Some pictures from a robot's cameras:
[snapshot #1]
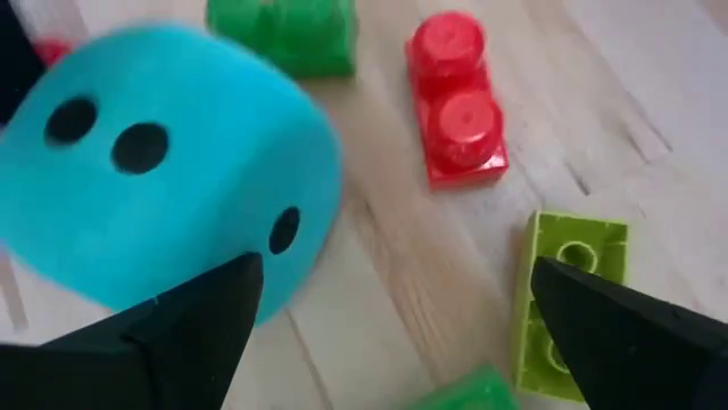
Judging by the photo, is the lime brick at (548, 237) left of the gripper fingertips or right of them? right
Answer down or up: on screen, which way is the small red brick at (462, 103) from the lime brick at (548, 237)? up
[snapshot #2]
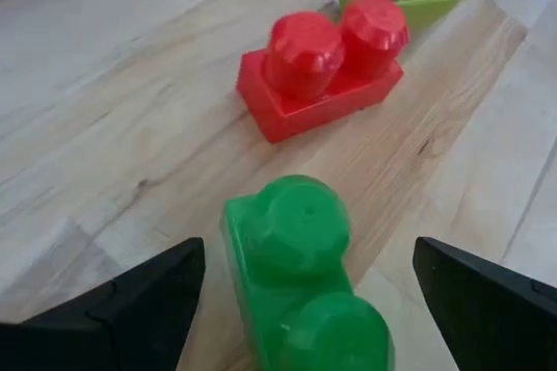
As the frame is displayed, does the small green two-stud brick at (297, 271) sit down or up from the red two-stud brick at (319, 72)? down
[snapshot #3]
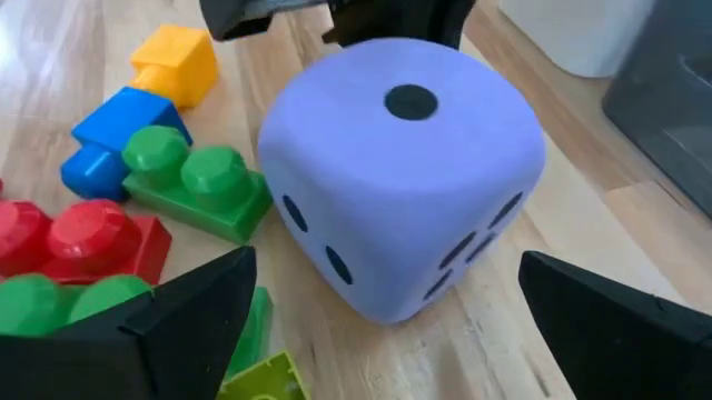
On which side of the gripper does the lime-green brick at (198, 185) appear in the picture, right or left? left
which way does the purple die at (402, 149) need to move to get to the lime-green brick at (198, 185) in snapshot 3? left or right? left
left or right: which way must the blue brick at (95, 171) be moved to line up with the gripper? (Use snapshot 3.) right
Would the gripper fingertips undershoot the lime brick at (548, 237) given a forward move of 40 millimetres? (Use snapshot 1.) No.
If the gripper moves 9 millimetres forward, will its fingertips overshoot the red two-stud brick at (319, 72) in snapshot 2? No.
